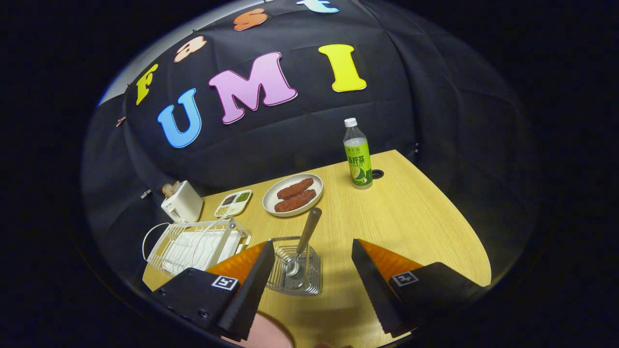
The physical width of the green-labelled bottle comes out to 2.3 inches.
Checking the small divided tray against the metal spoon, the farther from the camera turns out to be the small divided tray.
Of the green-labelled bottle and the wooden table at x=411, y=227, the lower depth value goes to the wooden table.
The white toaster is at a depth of 18.8 inches.
